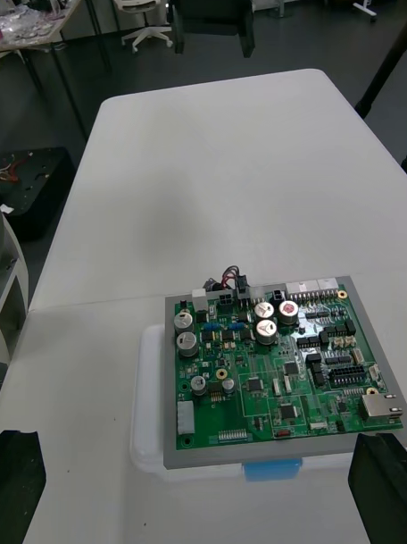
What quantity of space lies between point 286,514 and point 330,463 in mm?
69

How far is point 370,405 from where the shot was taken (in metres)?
0.263

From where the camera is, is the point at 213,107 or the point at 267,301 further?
the point at 213,107

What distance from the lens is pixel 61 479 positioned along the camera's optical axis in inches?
15.13

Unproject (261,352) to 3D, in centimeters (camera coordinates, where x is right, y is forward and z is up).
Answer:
(5.2, 31.6, -7.2)

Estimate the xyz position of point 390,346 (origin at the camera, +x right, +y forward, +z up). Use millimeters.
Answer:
(241, 451, -96)

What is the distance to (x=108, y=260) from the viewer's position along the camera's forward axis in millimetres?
627

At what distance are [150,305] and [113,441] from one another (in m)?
0.200

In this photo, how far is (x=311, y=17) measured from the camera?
3881mm

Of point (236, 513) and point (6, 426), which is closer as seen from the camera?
point (236, 513)

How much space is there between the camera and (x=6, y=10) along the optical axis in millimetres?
2452

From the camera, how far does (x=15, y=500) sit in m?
0.083

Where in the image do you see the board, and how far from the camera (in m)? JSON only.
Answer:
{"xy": [278, 362], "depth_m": 0.309}

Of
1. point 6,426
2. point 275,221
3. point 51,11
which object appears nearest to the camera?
point 6,426

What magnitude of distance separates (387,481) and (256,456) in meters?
0.205

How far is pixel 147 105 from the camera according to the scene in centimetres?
108.4

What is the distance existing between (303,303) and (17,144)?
295.4 cm

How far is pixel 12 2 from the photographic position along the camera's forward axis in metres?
2.510
